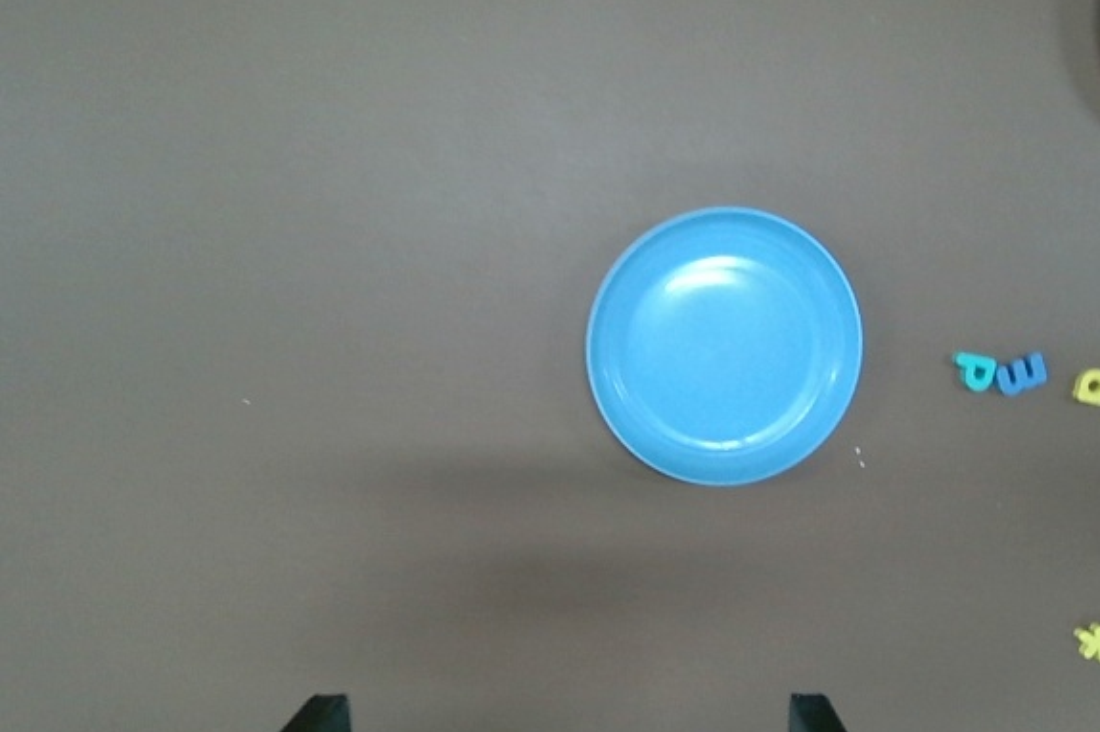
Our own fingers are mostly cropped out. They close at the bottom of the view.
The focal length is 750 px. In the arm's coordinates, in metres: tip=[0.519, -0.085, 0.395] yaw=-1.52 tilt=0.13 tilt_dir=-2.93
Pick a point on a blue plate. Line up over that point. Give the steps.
Blue plate: pixel (725, 343)
Where the gripper would land: (594, 401)
Offset right in the picture ≈ 0.096 m
Offset up in the picture ≈ 0.041 m
Picture right, in the arm's axes = (cos(yaw), sin(yaw)) = (cos(-1.52), sin(-1.52)) = (0.051, -0.999)
Picture up, in the arm's axes = (-sin(yaw), cos(yaw)) = (0.999, 0.051)
Move = offset right · picture right + offset up · picture up = 0.096 · (0.051, -0.999) + 0.041 · (0.999, 0.051) = (0.046, -0.094) m
Target = tip + move = (0.519, -0.085) + (0.046, -0.094) = (0.565, -0.179) m
Length of the move = √(0.046² + (-0.094)²) = 0.105 m
Lined up before the move (within 0.02 m)? 0.105 ≥ 0.02, so no
